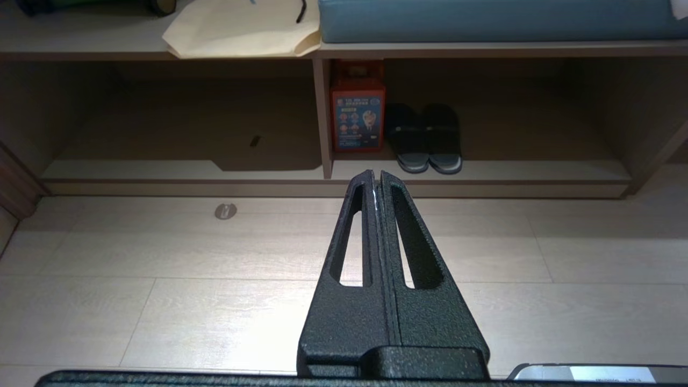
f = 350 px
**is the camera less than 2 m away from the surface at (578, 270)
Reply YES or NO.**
YES

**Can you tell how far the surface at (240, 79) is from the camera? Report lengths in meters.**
1.217

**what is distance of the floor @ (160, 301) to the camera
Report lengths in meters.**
0.779

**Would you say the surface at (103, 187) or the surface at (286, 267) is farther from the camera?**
surface at (103, 187)

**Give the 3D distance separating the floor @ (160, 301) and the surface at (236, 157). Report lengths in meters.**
0.413

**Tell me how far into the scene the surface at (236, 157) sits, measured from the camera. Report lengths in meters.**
0.975

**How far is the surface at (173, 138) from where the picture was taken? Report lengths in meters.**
1.032

